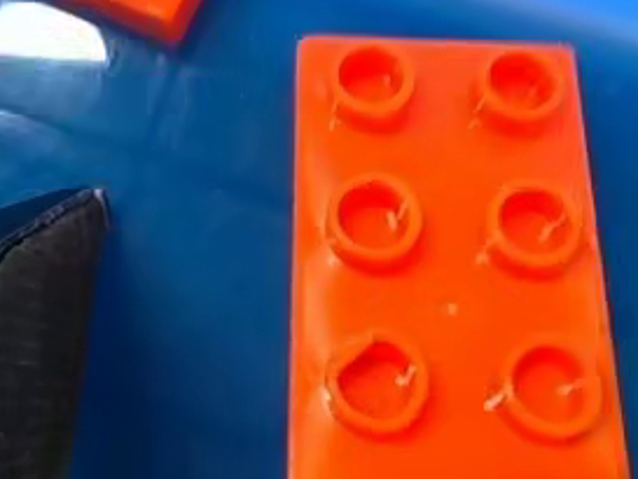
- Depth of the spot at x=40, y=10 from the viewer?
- 111 millimetres.
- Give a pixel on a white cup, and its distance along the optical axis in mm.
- Not in frame.
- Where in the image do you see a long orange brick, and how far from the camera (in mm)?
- x=459, y=386, 84 millimetres
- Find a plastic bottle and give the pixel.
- Not visible.
